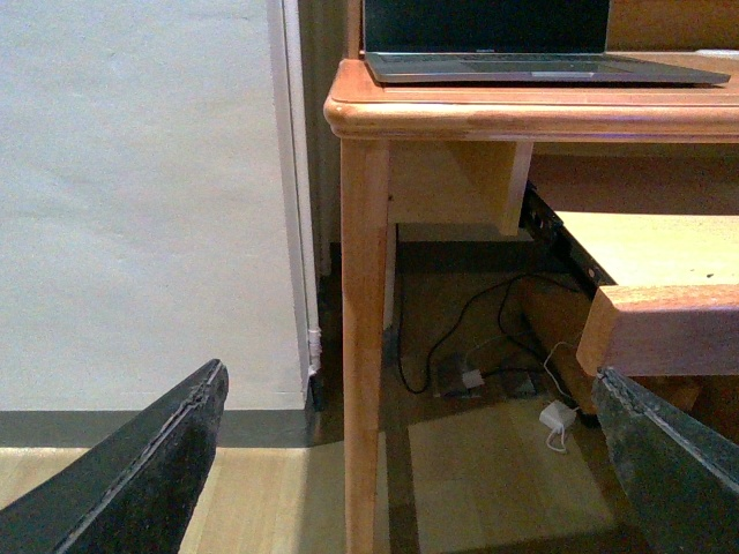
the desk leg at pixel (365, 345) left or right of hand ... Left.
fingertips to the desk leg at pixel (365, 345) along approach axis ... 277 mm.
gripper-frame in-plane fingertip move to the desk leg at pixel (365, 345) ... 12 mm to the left; 205 mm down.
